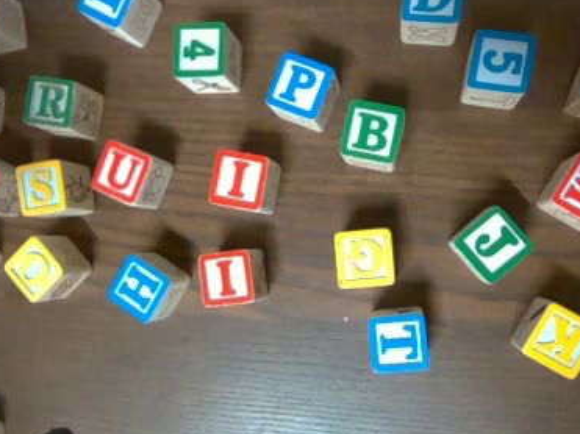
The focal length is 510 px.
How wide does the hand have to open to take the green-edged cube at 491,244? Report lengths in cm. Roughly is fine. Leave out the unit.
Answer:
3
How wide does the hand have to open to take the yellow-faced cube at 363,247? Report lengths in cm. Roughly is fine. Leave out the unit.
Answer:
3
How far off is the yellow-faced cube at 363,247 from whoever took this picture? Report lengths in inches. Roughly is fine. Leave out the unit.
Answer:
11
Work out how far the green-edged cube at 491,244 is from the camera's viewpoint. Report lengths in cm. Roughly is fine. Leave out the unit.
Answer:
26
